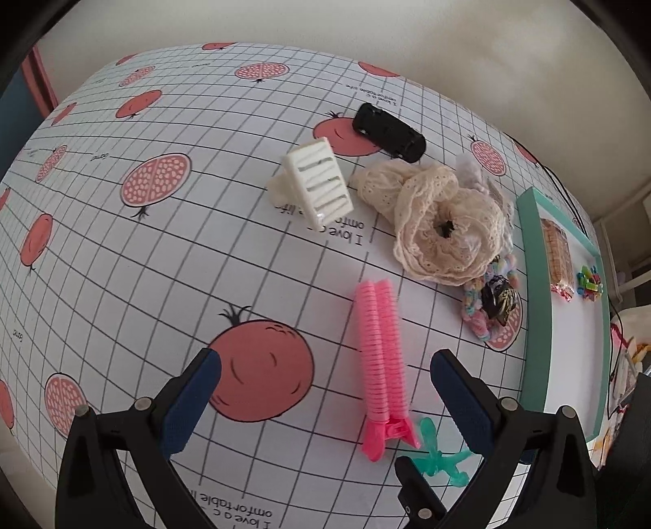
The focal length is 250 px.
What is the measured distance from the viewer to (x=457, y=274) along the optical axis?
15.2cm

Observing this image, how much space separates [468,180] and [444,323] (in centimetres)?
12.2

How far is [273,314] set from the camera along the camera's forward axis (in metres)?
0.15

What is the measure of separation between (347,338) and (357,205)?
9.8 centimetres

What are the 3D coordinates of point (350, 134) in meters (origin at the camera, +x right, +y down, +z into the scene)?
(0.024, -0.138, 0.209)

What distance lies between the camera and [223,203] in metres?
0.17

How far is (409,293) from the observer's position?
16.6cm

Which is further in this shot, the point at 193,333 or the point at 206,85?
the point at 206,85

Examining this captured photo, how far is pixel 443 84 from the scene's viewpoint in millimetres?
312

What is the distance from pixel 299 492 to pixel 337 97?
358 mm

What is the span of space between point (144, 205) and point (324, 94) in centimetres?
22.1

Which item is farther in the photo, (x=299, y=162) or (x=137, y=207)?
(x=137, y=207)

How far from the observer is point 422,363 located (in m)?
0.15

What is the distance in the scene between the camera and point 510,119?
0.997 ft

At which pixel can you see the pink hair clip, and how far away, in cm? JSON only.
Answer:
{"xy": [381, 358], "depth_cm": 12.6}

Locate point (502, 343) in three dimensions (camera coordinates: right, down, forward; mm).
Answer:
(148, 54, 167)

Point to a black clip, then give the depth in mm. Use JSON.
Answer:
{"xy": [389, 132], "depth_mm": 191}

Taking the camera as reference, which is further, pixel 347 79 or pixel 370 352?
pixel 347 79

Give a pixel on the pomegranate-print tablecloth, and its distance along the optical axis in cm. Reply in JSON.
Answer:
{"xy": [122, 252], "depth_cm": 14.0}

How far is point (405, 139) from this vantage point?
18.8 centimetres
